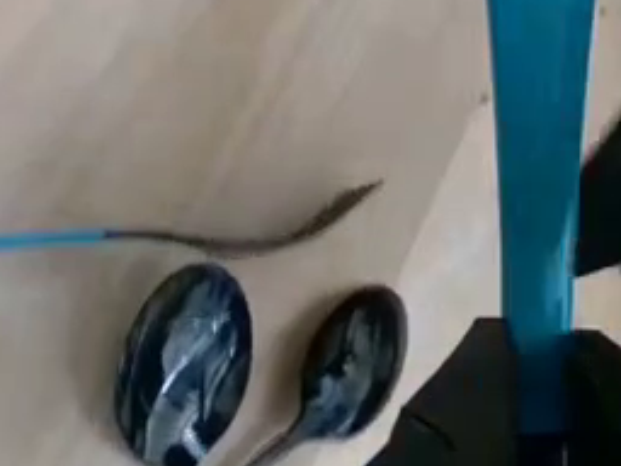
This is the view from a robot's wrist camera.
Less than 0.5m from the camera: is that where the spot at pixel (73, 304) is?
a: No b: Yes
Answer:
b
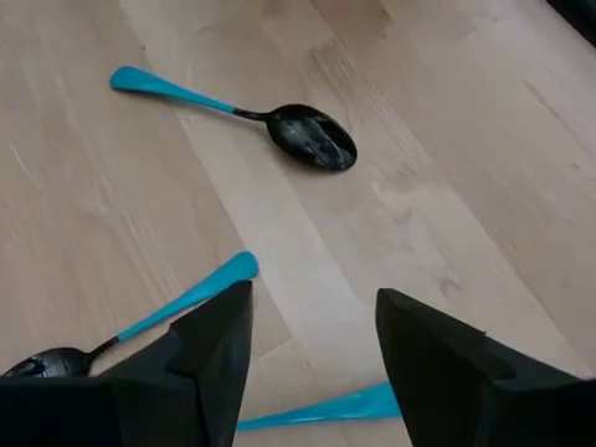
Less than 0.2m from the camera: is that where the spot at pixel (5, 272) is?
a: No b: Yes
Answer:
a
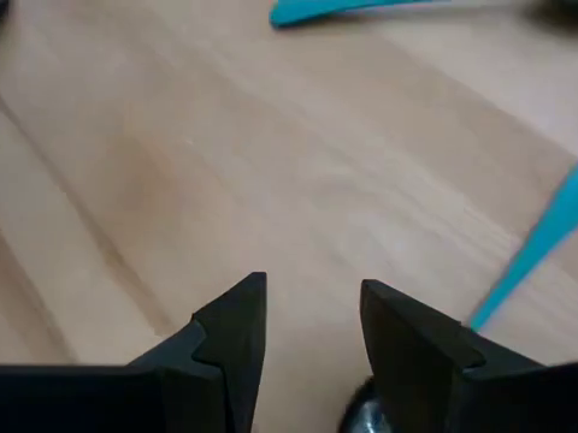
Less than 0.3m from the camera: is that where the spot at pixel (166, 146) is?
a: Yes b: No
Answer:
a
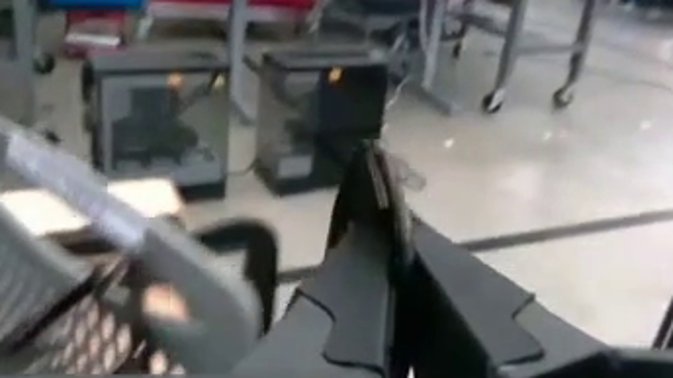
Less than 2m from the camera: is that where the spot at pixel (358, 61) is?
a: No b: Yes
Answer:
a
